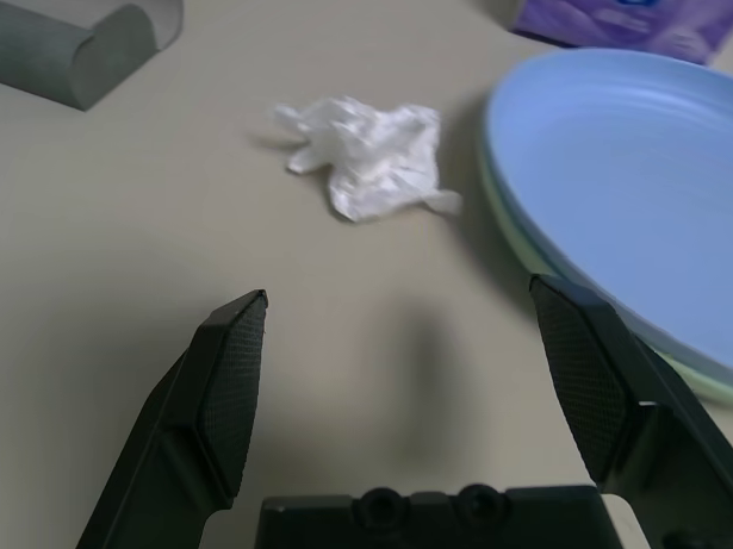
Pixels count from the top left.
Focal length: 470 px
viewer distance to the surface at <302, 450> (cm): 14.1
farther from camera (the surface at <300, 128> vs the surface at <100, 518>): surface at <300, 128>
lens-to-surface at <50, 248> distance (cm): 16.2
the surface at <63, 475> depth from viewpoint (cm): 12.5
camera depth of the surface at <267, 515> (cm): 6.2
